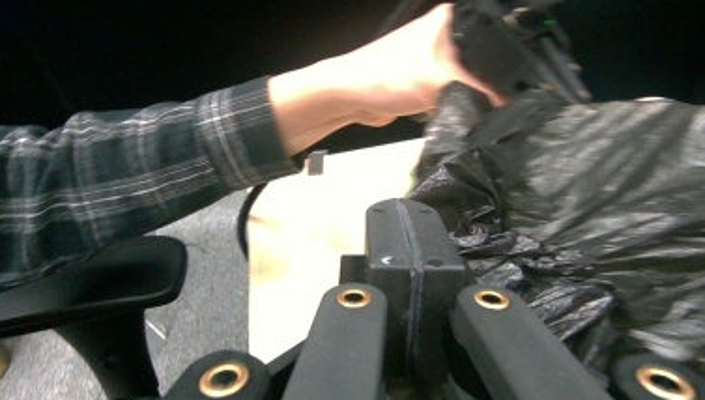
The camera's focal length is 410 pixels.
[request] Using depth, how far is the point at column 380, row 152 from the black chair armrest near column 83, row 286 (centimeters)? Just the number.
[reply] 35.7
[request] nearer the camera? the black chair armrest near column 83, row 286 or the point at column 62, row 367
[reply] black chair armrest near column 83, row 286
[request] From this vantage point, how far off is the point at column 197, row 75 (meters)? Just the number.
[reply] 1.112
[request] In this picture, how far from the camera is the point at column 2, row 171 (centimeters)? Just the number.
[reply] 28.2
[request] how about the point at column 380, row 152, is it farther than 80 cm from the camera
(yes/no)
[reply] No.
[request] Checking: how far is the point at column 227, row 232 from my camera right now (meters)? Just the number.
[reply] 1.437
